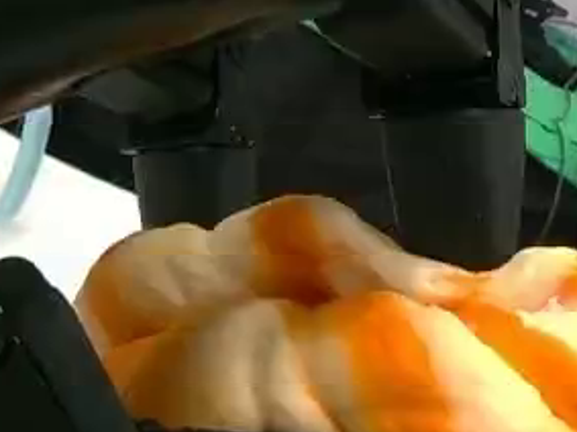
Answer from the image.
1. Is the surface at (337, 188) or the surface at (56, 188) the nearer one?
the surface at (56, 188)
2. Tell me the distance from the viewpoint to the surface at (286, 145).
~71.1 centimeters
3. I'm trying to figure out if the surface at (537, 1) or the surface at (310, 94) is closer to the camera. Which?
the surface at (310, 94)
4. Based on this photo, what's the distance between the surface at (276, 133) and the surface at (537, 1)?
~63.5 centimeters
5. Let me check the distance from the surface at (310, 94) to the surface at (286, 145).
~5.0 centimeters
6. How far is it from the surface at (337, 188) over to the surface at (56, 188)?
~28.4 centimeters
